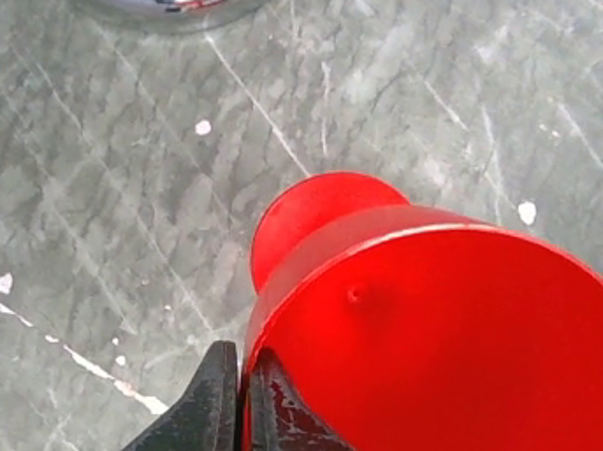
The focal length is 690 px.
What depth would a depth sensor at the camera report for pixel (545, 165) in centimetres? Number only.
34.6

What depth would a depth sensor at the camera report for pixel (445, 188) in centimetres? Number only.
33.4

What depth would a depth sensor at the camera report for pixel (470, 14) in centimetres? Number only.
35.4

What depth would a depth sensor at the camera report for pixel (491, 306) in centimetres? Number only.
15.9

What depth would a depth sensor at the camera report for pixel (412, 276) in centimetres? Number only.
16.4

